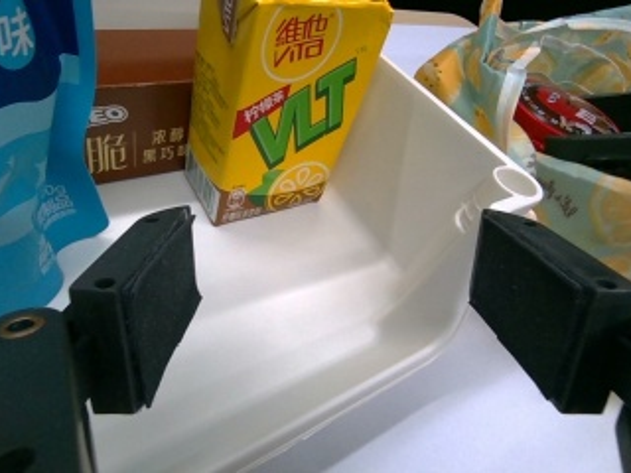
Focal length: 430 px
**How far into the scene is the brown box at pixel 135,119, counting from the camera? Roughly is fine.**
0.19 metres

**Which would the camera see as farther away: the white bin at pixel 413,198 or the yellow VLT carton at pixel 284,101?**
the white bin

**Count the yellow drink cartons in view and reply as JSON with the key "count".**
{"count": 1}

**Checking: how far is point 174,83 from my camera right now? Roughly is fine.**
0.19 metres

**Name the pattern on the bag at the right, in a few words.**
Yellow-orange citrus fruit print

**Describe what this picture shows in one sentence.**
Black gripper fingers frame a white plastic bin holding a yellow lemon tea carton, a brown box and a blue pouch, with a fruit-patterned bag containing a red item beside it.

